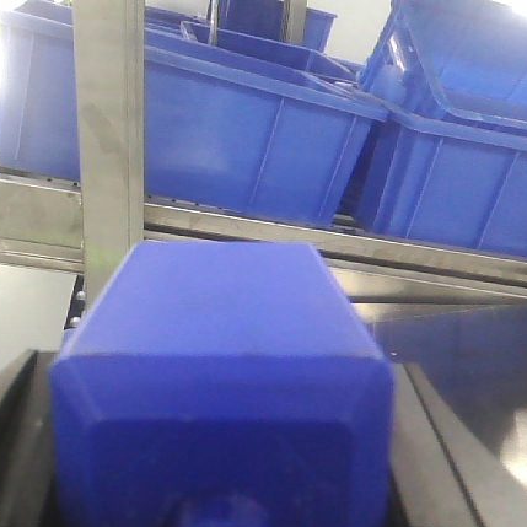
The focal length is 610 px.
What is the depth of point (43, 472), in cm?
8.3
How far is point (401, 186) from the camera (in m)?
0.737
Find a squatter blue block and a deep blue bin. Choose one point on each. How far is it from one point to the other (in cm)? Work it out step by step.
Squatter blue block: at (221, 381), depth ~ 7.5 cm
Deep blue bin: at (300, 58), depth ~ 100.5 cm
Offset across the image ~ 39.6 cm
Depth offset = 100.5 - 7.5 = 93.0 cm
Distance = sqrt(offset across the image**2 + depth offset**2) = sqrt(39.6**2 + 93.0**2) = 101.1 cm
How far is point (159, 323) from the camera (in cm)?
8.7
